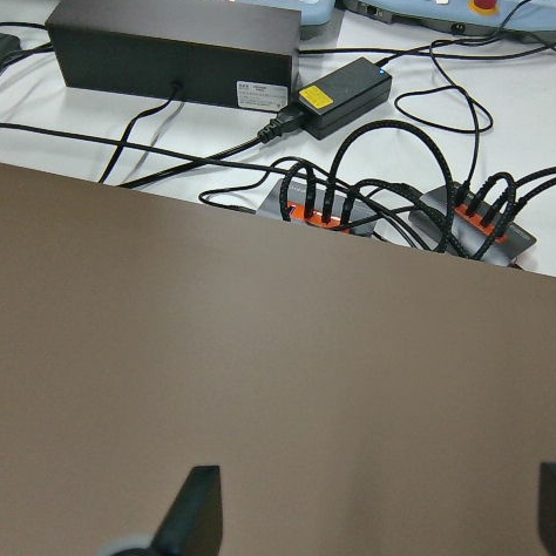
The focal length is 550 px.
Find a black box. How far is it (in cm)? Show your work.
Position in the image: (120, 42)
Endpoints: (48, 31), (295, 61)
Size in pixels = sqrt((295 - 48)^2 + (61 - 31)^2) = 249 px
Physical size: about 21.7 cm
Depth = focal length * physical size / size in pixels = 550 * 21.7 / 249 = 47.9 cm
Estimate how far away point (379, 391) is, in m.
0.310
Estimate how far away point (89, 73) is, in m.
0.508
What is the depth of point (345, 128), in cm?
54.2
